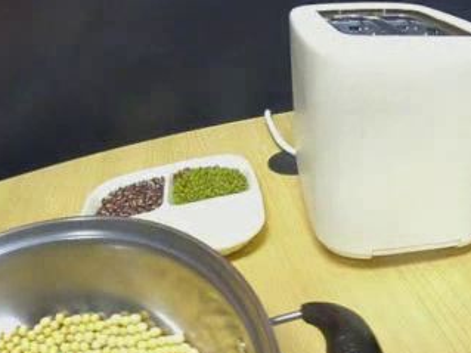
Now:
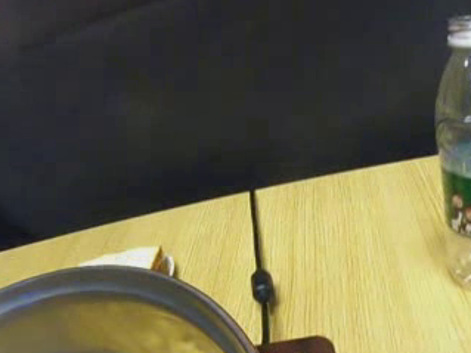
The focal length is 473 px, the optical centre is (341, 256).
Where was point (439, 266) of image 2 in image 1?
out of view
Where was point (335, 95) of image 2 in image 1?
out of view
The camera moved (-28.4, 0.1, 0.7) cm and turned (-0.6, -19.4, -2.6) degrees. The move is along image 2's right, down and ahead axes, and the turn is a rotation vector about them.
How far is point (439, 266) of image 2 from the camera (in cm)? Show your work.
Match in image 1: out of view, so can't triangulate
Depth ≈ 37.5 cm
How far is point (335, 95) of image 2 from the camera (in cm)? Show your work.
Match in image 1: out of view, so can't triangulate
Depth ≈ 54.3 cm
